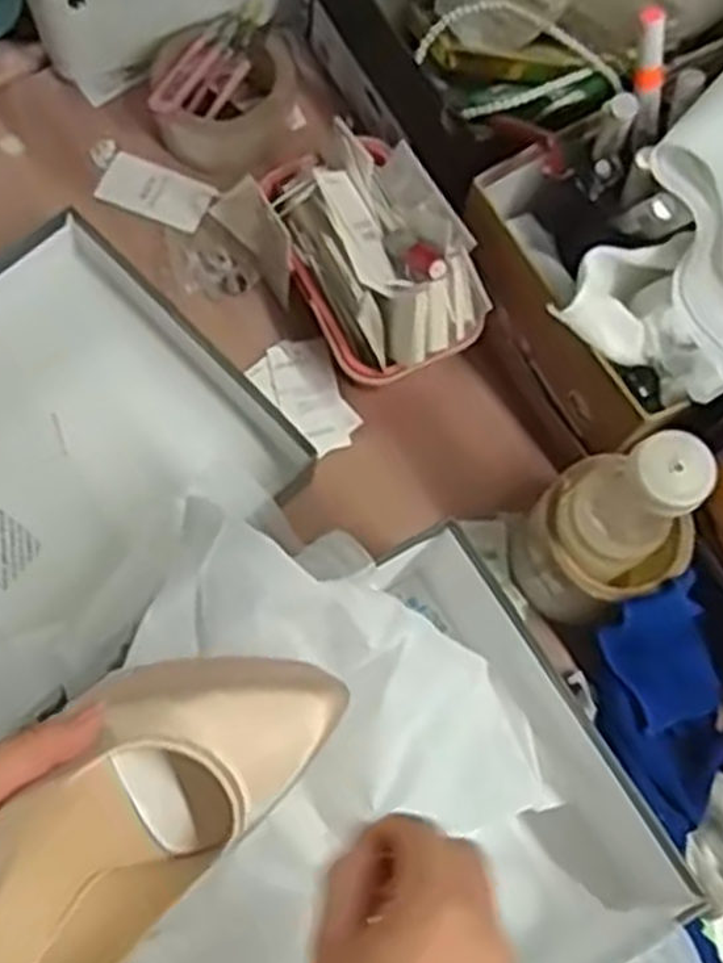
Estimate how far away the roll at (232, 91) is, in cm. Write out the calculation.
Opposite edges: (222, 18), (222, 183)
Real size ≈ 11.7 cm
Size in the image = 183 - 18 = 165 px
Focal length ≈ 1020 px
Depth = focal length * real size / size in the image = 1020 * 11.7 / 165 = 72.3 cm
